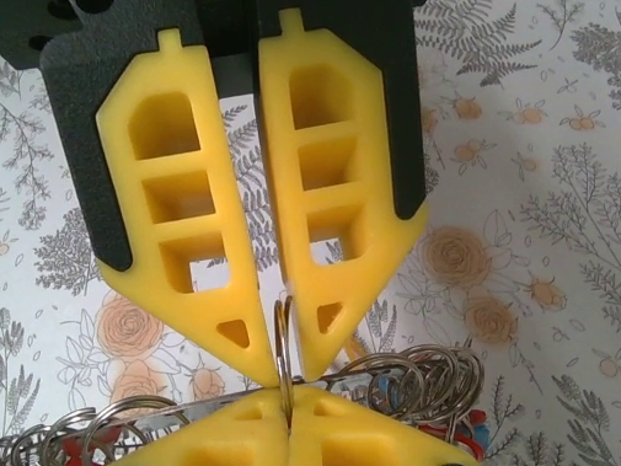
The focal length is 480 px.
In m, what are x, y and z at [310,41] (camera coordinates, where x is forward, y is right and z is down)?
(0.082, 0.000, -0.033)

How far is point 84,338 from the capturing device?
0.870 feet

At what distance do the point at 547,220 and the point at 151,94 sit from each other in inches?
11.35

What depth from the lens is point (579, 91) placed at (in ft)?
1.170

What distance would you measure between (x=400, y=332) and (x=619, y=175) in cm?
18.6

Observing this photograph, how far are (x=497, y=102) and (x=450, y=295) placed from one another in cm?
15.5

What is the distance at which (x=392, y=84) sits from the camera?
8.6 cm

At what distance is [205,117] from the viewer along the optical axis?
3.20 inches

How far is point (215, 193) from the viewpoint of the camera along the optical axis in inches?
3.29

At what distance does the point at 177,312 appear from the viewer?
8.6cm

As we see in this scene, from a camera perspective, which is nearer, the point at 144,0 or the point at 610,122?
the point at 144,0

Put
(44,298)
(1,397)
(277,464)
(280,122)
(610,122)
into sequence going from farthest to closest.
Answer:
(610,122), (44,298), (1,397), (280,122), (277,464)

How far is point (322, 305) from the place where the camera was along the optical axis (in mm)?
91

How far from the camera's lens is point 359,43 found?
84 mm

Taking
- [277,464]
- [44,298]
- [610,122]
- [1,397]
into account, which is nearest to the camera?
[277,464]

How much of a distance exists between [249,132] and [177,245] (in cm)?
25.6

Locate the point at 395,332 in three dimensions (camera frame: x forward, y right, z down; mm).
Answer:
(273, 47, 56)

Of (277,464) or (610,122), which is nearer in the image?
(277,464)

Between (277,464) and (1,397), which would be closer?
(277,464)

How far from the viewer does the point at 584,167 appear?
32.6 cm

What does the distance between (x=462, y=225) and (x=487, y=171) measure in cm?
4.6

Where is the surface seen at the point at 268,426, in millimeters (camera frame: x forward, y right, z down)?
(74, -6, 30)

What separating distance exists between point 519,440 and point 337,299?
21.0cm
